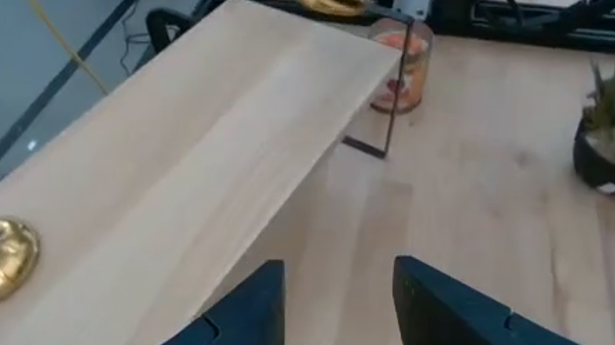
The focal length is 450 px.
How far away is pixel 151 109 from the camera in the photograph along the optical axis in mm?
365

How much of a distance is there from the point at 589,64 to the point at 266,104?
493 mm

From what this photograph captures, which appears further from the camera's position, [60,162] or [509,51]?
[509,51]

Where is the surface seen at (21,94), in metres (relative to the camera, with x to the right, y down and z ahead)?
(-1.215, -0.331, 1.866)

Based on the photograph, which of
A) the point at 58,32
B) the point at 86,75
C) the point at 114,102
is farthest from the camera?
the point at 58,32

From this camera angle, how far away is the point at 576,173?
0.502 m

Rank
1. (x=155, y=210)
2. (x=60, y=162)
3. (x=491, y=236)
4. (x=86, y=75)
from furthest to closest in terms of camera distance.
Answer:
1. (x=86, y=75)
2. (x=491, y=236)
3. (x=60, y=162)
4. (x=155, y=210)

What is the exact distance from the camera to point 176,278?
27.0 cm

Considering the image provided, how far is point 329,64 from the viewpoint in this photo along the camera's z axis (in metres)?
0.399

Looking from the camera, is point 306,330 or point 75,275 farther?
point 306,330

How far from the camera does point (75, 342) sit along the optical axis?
245mm

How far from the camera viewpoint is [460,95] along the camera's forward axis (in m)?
0.586

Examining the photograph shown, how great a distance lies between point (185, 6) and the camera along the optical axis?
7.265 feet

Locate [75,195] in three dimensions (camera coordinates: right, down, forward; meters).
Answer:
(-0.166, 0.016, 0.312)

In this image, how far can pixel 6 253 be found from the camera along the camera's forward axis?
0.897 ft

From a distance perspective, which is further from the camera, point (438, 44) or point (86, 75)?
point (86, 75)

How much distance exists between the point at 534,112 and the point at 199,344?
590mm

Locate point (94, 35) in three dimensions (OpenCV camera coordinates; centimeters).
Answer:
(-99.7, -64.2, 208.5)

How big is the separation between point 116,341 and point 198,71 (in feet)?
0.783

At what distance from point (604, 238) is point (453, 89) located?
0.820 feet

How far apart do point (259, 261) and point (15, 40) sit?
224.6 cm

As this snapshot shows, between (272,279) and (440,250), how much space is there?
384 mm

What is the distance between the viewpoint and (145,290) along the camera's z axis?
0.265 m
